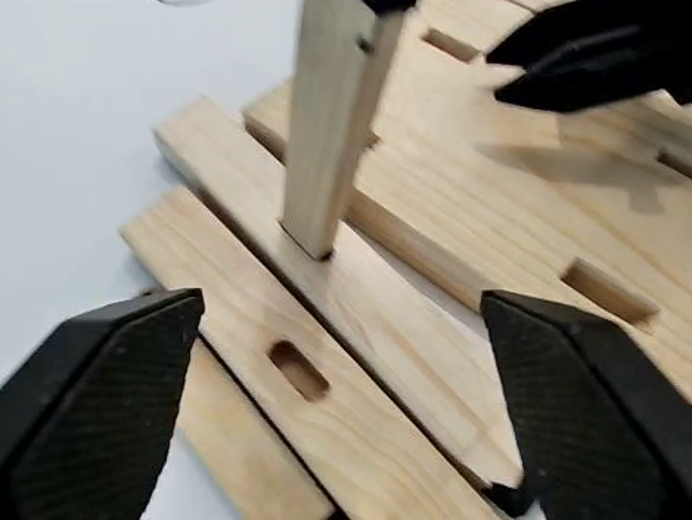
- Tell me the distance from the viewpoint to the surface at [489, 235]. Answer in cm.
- Roughly 19 centimetres
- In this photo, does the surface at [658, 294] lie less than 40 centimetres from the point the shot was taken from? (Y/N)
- Y
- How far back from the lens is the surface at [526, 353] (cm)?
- Roughly 8 centimetres
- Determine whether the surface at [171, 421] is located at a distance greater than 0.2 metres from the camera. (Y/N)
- N
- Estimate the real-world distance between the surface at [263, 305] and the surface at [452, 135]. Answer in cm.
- Roughly 12 centimetres
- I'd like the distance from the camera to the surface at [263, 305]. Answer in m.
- Roughly 0.18 metres
